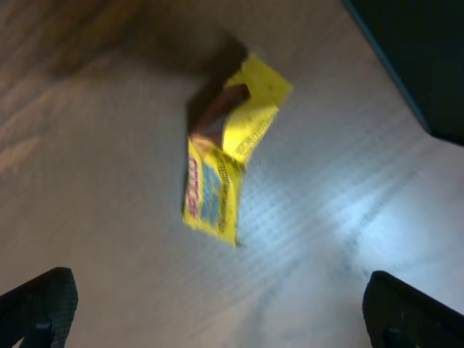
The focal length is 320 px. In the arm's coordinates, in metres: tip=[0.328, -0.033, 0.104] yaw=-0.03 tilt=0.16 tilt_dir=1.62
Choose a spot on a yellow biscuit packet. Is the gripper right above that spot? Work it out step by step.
Yellow biscuit packet: at (225, 135)
Spot straight below the gripper: (218, 194)
Error right in the image ≈ 0.003 m
Error up in the image ≈ 0.032 m
Image right, in the arm's axes = (cos(yaw), sin(yaw)) = (cos(-0.03), sin(-0.03)) = (1.000, -0.030)
Image up, in the arm's axes = (-sin(yaw), cos(yaw)) = (0.030, 1.000)
Move = error right × image right + error up × image up = 0.003 × (1.000, -0.030) + 0.032 × (0.030, 1.000) = (0.004, 0.032) m
Target = tip + move = (0.328, -0.033) + (0.004, 0.032) = (0.332, -0.001) m
Distance to move = √(0.004² + 0.032²) = 0.032 m
Lined up (within 0.02 m)? 0.032 ≥ 0.02, so no
